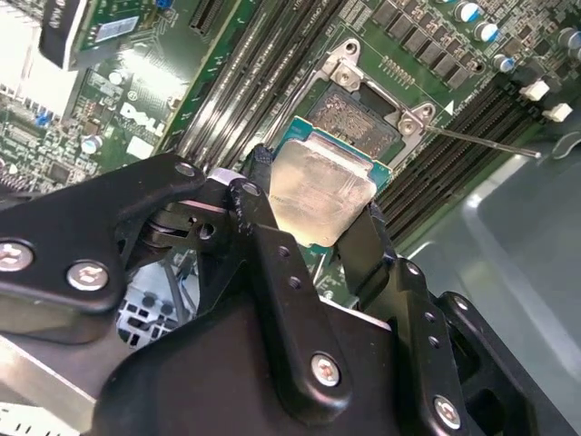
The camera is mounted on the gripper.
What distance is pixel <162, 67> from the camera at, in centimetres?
18.9
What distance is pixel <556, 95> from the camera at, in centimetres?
18.3
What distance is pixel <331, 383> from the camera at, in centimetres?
6.0
